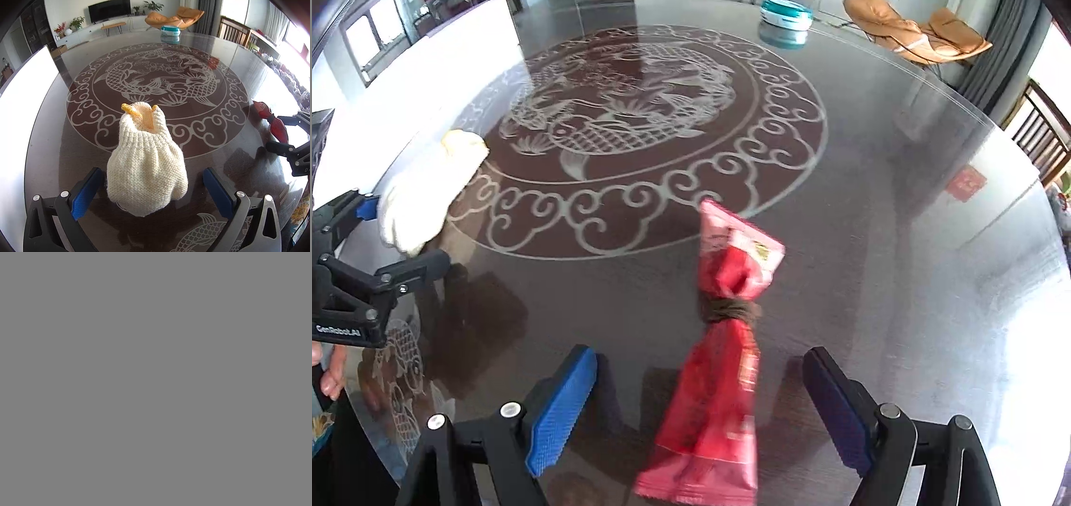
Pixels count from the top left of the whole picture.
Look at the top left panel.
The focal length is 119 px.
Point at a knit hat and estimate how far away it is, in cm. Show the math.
Pixel: (145, 164)
Edges: (107, 162), (183, 155)
Span in the image = sqrt((183 - 107)^2 + (162 - 155)^2) = 76 px
Physical span: about 5.4 cm
Distance from the camera = focal length * physical span / span in the image = 119 * 5.4 / 76 = 8.5 cm
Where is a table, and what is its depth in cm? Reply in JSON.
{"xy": [222, 64], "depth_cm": 22.7}
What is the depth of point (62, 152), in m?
0.119
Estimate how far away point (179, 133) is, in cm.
13.3
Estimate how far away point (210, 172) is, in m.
0.097
